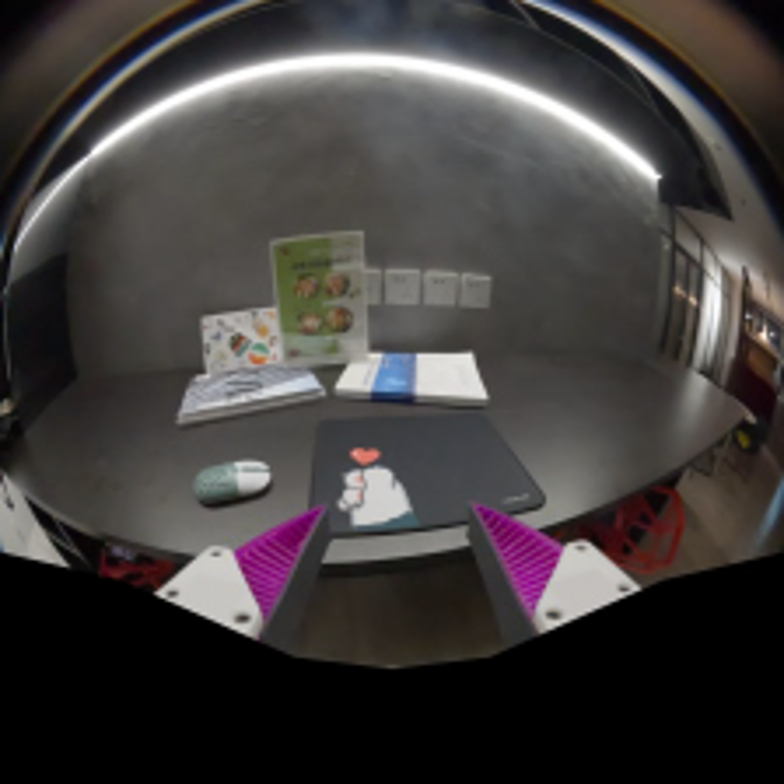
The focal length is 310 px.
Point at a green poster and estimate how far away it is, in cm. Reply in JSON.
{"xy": [320, 278], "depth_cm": 64.1}
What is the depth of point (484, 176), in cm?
65.5
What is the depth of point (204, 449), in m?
0.41
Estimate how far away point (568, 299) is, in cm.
83.7
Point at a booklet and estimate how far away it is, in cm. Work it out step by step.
Pixel: (449, 379)
Edges: (341, 379), (481, 379)
Size in the image = 481 - 341 = 140 px
Real size: about 29.5 cm
Distance from the camera = focal length * real size / size in the image = 310 * 29.5 / 140 = 65.3 cm
